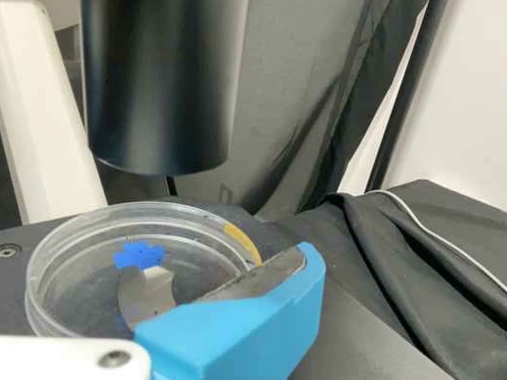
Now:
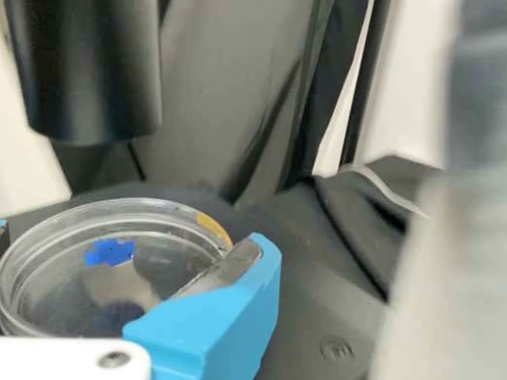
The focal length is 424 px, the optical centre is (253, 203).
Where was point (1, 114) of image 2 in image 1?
[47, 113]
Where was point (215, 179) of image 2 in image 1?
[238, 187]
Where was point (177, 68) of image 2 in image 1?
hidden
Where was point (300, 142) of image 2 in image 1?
[329, 158]
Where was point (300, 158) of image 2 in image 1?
[327, 174]
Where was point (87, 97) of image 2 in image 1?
[156, 118]
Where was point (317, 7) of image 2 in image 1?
[362, 25]
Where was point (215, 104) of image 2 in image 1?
[248, 113]
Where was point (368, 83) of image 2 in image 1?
[406, 106]
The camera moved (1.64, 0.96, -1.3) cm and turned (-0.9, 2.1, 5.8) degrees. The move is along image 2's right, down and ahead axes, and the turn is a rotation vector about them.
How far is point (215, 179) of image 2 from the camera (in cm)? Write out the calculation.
Match in image 1: (238, 187)
Lens distortion: small
Without the rotation = (238, 187) rotated by (0.9, -2.1, -5.8) degrees = (221, 183)
Shift in x = 221 − 215 = 6 px, too small to triangulate
Estimated depth ≈ 94.2 cm
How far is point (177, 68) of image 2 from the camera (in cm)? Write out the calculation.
Match in image 1: hidden, so can't triangulate
Estimated depth ≈ 77.2 cm
